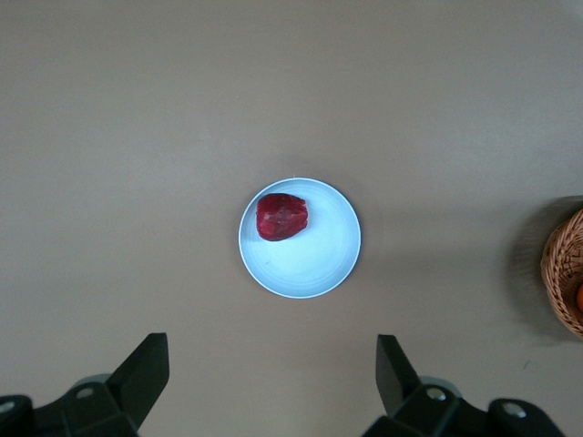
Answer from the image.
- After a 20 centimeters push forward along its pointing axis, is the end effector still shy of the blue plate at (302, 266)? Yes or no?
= Yes
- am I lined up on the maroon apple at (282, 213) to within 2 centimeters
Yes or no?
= No
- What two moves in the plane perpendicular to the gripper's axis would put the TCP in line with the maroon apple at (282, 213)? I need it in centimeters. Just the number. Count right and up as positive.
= [-0.7, +4.5]
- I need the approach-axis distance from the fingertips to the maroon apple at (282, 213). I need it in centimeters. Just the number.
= 34.0
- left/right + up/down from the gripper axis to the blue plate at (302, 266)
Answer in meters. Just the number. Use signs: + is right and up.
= [+0.024, -0.049]
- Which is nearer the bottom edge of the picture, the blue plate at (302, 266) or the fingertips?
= The fingertips
